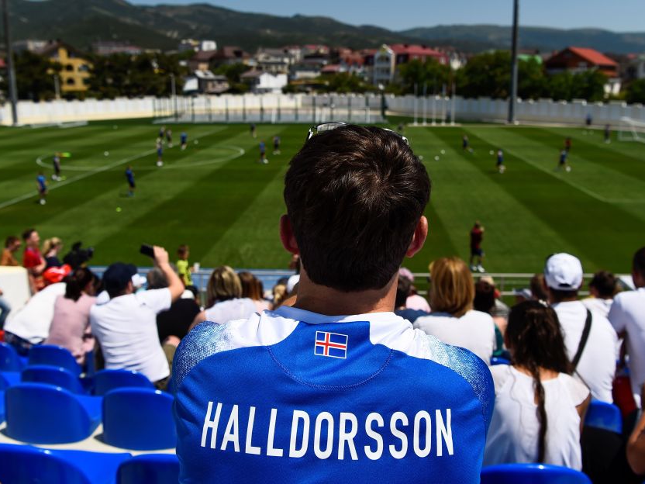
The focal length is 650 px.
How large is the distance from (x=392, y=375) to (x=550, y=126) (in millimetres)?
64413

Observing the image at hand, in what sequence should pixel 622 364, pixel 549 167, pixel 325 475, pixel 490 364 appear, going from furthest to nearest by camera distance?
pixel 549 167 > pixel 622 364 > pixel 490 364 > pixel 325 475

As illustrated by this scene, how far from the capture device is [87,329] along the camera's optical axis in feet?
24.2

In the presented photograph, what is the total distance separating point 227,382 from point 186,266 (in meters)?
12.6

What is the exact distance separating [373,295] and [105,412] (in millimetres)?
3671

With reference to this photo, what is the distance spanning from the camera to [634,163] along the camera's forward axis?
37020 millimetres

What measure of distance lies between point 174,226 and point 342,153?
21.5m

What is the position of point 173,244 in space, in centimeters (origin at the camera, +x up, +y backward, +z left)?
(-8, -2036, 464)

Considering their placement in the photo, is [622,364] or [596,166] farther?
[596,166]

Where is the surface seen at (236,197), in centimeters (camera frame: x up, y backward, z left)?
(188, -2761, 362)

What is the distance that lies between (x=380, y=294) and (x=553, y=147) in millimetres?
45809

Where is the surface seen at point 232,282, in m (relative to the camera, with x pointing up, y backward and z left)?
(-0.44, -7.12, 0.97)

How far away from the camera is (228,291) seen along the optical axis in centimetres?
712

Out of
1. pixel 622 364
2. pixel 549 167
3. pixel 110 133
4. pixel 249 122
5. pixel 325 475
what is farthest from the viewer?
pixel 249 122

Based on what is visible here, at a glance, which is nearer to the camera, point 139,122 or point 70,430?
point 70,430

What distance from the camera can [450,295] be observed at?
17.7 ft

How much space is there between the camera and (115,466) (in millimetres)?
4219

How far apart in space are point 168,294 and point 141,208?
2000cm

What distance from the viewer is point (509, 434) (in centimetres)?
367

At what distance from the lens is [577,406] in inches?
147

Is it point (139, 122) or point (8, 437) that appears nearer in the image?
point (8, 437)

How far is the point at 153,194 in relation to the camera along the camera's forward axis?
91.7 ft

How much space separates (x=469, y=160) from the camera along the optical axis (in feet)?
126
